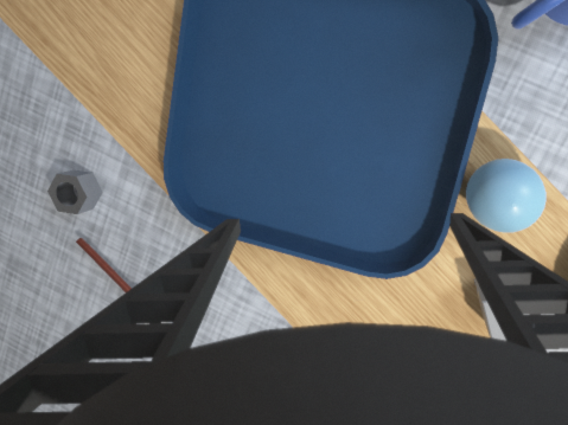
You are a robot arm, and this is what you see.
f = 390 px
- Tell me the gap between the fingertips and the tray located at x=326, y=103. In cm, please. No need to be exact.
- 22 centimetres
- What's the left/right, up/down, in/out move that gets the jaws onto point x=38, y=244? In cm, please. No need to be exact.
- 33 centimetres left, 16 centimetres down, 24 centimetres forward
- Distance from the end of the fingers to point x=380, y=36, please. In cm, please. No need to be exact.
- 23 centimetres
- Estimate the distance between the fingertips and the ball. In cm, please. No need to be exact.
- 18 centimetres
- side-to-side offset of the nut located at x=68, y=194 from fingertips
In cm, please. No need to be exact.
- 28 centimetres left
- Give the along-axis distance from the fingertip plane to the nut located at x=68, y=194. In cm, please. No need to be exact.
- 24 centimetres
